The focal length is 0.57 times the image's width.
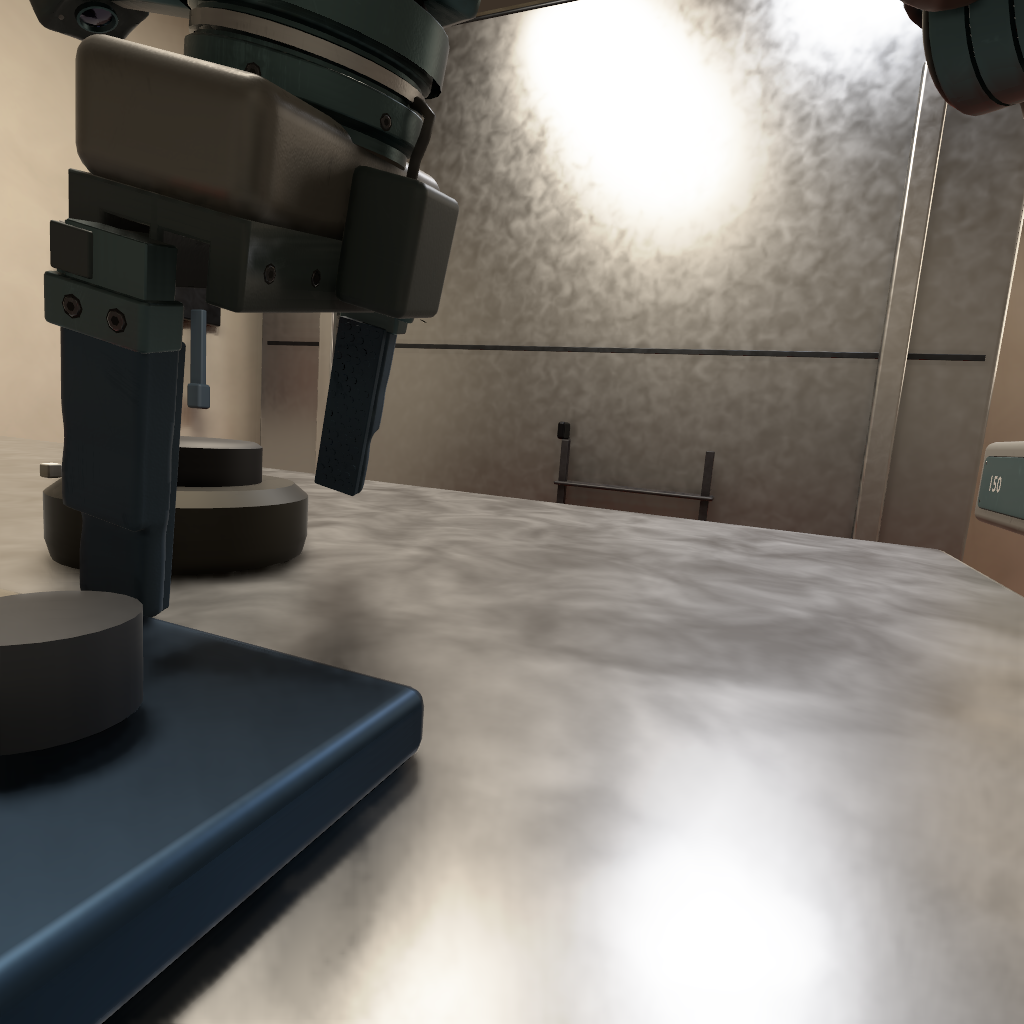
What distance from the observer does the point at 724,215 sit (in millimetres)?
2172

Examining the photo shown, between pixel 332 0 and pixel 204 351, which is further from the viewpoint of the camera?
pixel 204 351

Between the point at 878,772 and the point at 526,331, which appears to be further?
the point at 526,331

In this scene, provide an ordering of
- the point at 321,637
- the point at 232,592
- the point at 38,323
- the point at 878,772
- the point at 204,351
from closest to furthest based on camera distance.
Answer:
the point at 878,772
the point at 321,637
the point at 232,592
the point at 38,323
the point at 204,351

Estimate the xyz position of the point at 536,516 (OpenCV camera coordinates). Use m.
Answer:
(0.020, 0.004, 0.501)

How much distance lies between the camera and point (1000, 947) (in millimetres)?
88

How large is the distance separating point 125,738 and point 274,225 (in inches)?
4.45

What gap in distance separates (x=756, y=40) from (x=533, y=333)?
4.045 ft

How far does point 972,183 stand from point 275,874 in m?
2.568

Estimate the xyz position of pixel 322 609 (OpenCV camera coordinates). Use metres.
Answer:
(-0.068, 0.035, 0.217)

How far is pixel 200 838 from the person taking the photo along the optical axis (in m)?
0.077

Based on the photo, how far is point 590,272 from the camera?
93.52 inches

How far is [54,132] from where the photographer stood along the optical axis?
2.346m

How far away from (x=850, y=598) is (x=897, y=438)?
2.092 m

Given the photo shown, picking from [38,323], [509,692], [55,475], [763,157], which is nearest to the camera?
[509,692]

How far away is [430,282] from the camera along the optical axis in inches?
7.16

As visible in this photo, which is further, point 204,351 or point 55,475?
point 204,351

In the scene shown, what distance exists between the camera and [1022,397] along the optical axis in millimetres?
2315

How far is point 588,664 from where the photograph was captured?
18.4cm

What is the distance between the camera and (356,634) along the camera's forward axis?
19.5 cm

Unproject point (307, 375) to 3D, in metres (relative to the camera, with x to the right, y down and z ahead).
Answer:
(-0.996, -0.665, 2.950)

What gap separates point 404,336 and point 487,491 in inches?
31.48

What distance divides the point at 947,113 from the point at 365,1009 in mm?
2641
